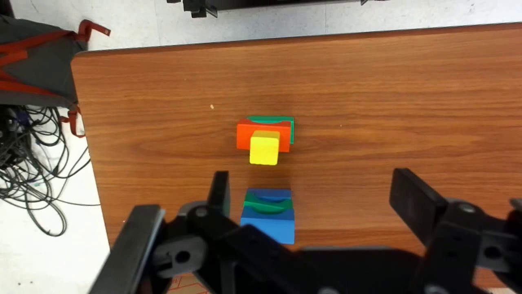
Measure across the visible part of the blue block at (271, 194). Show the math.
Real size ≈ 4.8 cm
Edge pixels: (253, 194), (290, 195)
Size in the image = √((290 − 253)² + (195 − 194)²) = 37 px
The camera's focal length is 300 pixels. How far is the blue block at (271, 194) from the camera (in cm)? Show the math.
Depth = focal length × real size / size in the image = 300 × 4.8 / 37 = 38.9 cm
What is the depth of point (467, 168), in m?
0.38
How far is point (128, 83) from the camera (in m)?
0.39
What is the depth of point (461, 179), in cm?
37.9
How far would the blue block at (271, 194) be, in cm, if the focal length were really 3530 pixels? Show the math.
Depth = focal length × real size / size in the image = 3530 × 4.8 / 37 = 457.9 cm
